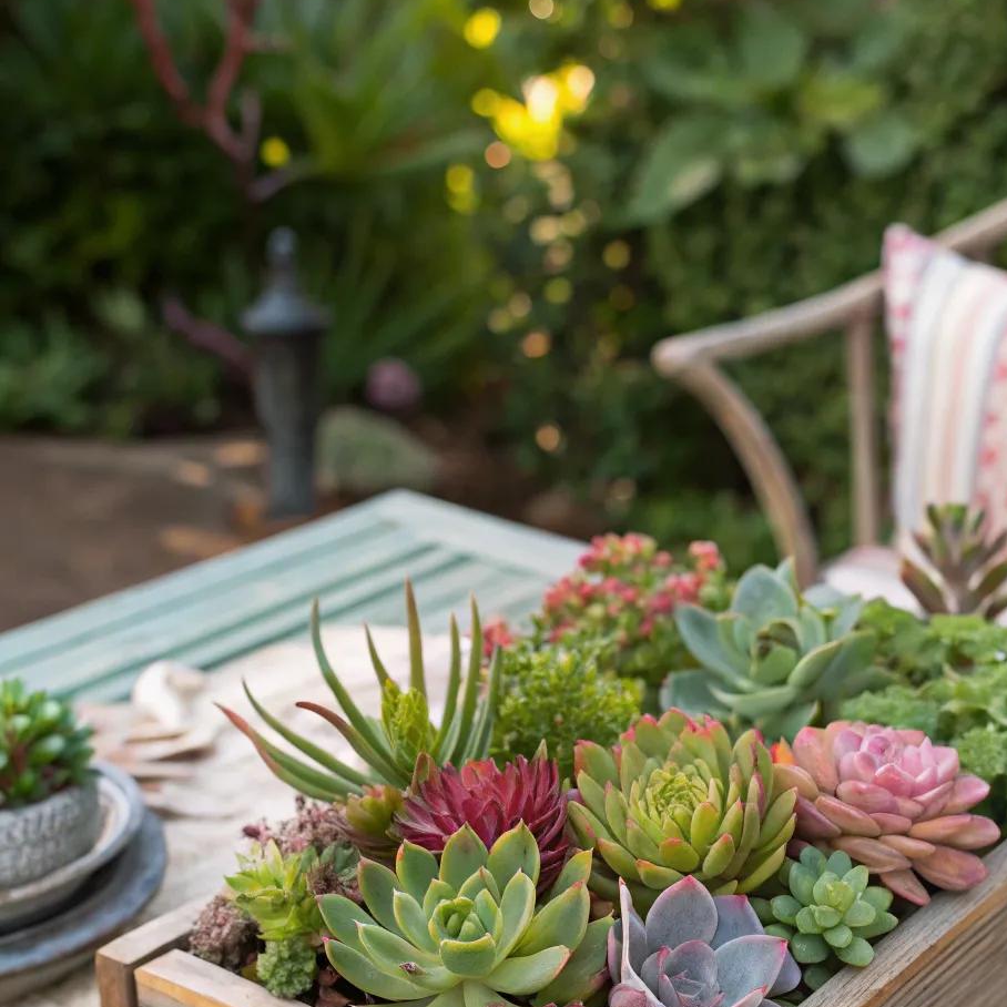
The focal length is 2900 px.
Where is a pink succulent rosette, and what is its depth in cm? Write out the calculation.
Pixel: (889, 804)
Edge pixels: (782, 743), (985, 867)
Size in pixels = √((985 - 782)² + (867 - 743)²) = 238 px
Actual size ≈ 9.9 cm
Distance = focal length × actual size / size in pixels = 2900 × 9.9 / 238 = 120.6 cm
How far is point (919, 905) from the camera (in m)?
1.222
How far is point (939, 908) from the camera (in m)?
1.217
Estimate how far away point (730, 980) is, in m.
1.140
